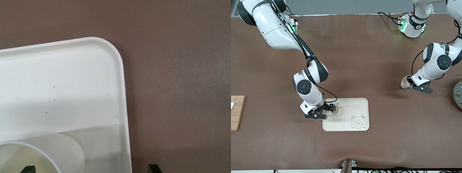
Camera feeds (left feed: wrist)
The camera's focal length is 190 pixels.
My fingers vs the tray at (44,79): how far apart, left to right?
Left 5.5 centimeters
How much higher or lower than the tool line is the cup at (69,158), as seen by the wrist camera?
Up 1.3 centimeters
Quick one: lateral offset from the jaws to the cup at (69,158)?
Left 1.7 centimeters
